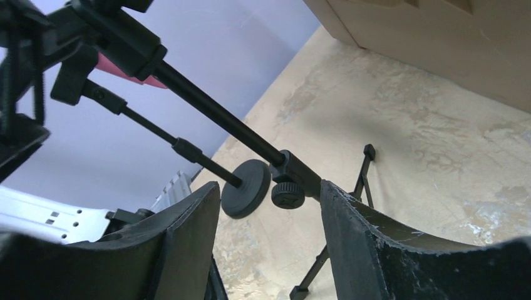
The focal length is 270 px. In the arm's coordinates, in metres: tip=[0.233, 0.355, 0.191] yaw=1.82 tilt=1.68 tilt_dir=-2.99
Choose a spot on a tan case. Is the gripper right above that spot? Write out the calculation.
Tan case: pixel (461, 39)
Going straight down, the gripper lands: below the image
Error right in the image ≈ 0.152 m
Error up in the image ≈ 0.132 m
Image right, in the arm's axes = (cos(yaw), sin(yaw)) = (cos(1.82), sin(1.82)) = (-0.247, 0.969)
Image up, in the arm's axes = (-sin(yaw), cos(yaw)) = (-0.969, -0.247)
Move = error right * image right + error up * image up = 0.152 * (-0.247, 0.969) + 0.132 * (-0.969, -0.247) = (-0.165, 0.115) m
Target = tip + move = (0.233, 0.355) + (-0.165, 0.115) = (0.068, 0.470) m
Length of the move = sqrt((-0.165)^2 + 0.115^2) = 0.201 m
Lined up (within 0.02 m)? 0.201 >= 0.02, so no
